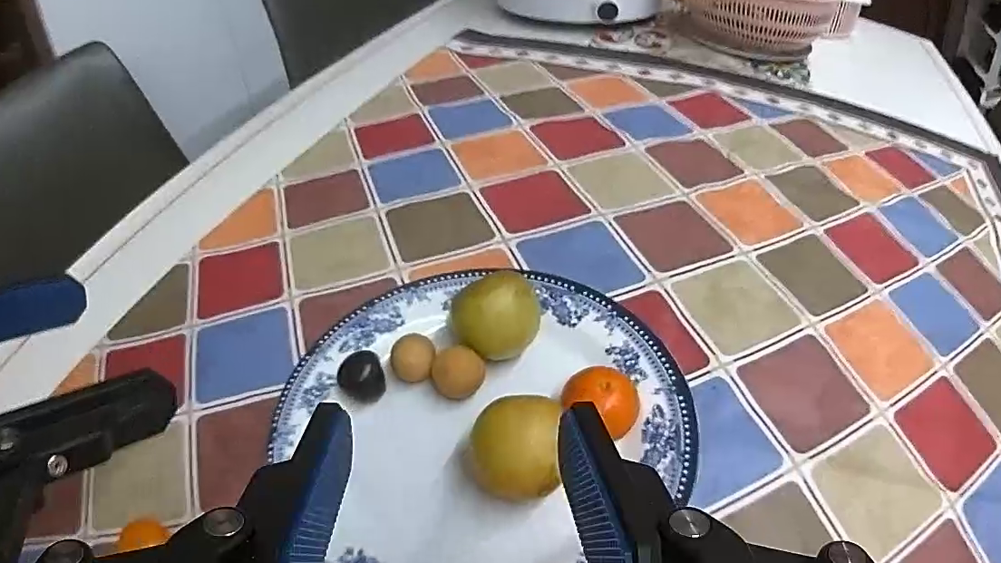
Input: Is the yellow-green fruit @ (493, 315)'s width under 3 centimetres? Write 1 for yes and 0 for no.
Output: 0
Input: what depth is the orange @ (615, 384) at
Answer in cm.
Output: 25.7
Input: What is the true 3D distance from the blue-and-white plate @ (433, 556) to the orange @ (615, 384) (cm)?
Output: 11.8
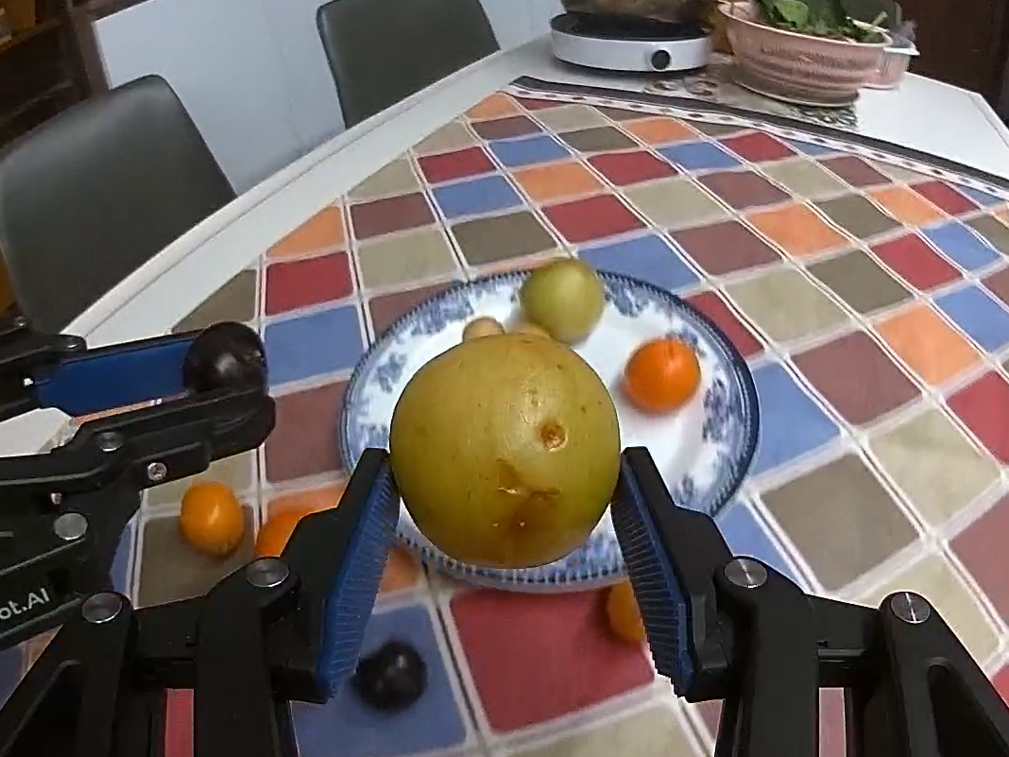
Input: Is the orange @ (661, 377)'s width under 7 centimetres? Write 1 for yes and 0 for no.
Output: 1
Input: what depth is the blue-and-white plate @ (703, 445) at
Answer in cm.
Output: 27.2
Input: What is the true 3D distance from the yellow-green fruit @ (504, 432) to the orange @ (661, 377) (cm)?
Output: 20.0
